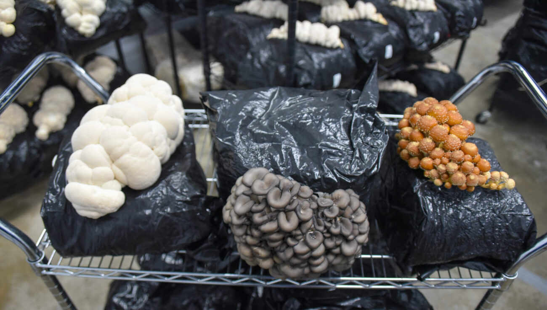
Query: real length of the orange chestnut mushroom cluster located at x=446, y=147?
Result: It measures roughly 0.198 m.
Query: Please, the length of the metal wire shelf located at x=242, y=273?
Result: Looks like 0.784 m.
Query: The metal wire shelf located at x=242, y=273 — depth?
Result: Estimated at 0.940 m.
